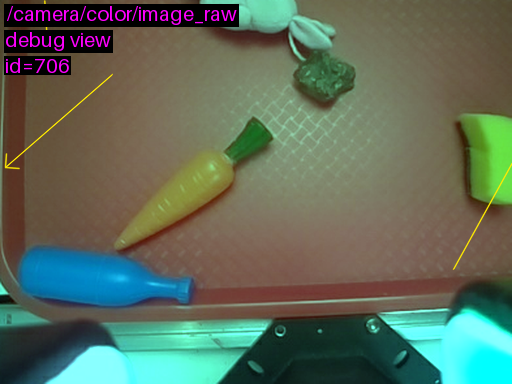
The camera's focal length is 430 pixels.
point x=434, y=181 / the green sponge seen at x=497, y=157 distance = 4.4 centimeters
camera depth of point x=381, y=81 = 30.4 centimeters
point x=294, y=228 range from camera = 29.7 centimeters
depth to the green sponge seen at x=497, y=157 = 27.4 centimeters
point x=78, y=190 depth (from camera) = 31.0 centimeters
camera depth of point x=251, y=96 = 30.9 centimeters
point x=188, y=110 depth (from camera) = 31.1 centimeters
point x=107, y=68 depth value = 31.8 centimeters
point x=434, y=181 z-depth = 29.4 centimeters
